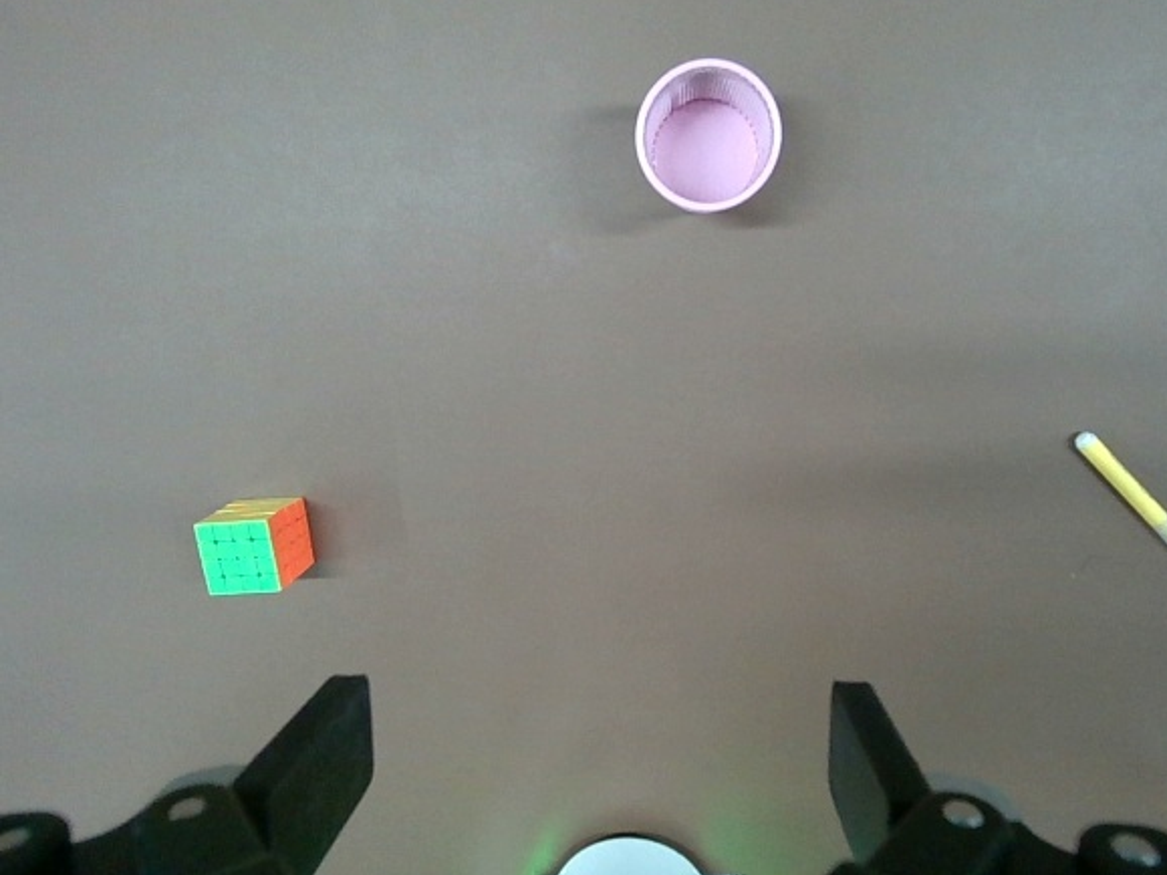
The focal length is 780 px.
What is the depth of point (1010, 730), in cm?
66.8
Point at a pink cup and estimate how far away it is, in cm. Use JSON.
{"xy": [710, 132], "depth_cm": 56.8}
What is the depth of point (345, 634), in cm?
67.6
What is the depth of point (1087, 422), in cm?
60.8
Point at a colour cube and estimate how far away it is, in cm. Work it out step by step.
Pixel: (252, 545)
Endpoints: (248, 501), (261, 591)
Size in the image = √((261 − 248)² + (591 − 501)²) = 91 px
Actual size ≈ 7.4 cm
Depth = focal length × actual size / size in the image = 780 × 7.4 / 91 = 63.4 cm
